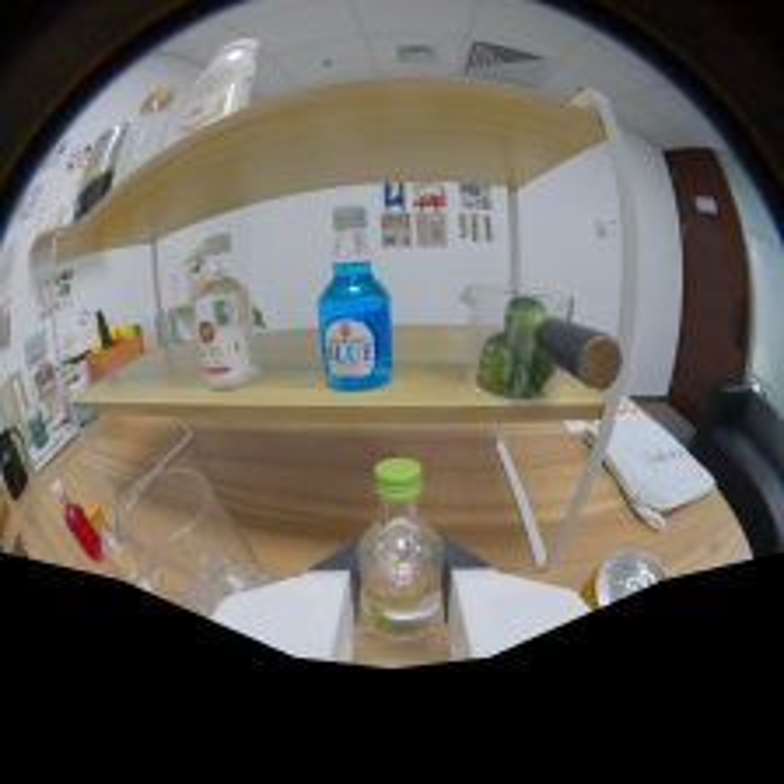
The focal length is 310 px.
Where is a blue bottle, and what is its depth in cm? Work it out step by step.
Location: (355, 313)
Endpoints: (320, 299), (386, 299)
Span in the image = 386 - 320 = 66 px
Physical span ≈ 3.4 cm
Distance = focal length × physical span / span in the image = 310 × 3.4 / 66 = 16.0 cm
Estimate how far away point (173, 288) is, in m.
1.130
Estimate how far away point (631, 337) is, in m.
0.118
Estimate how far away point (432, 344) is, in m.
0.249
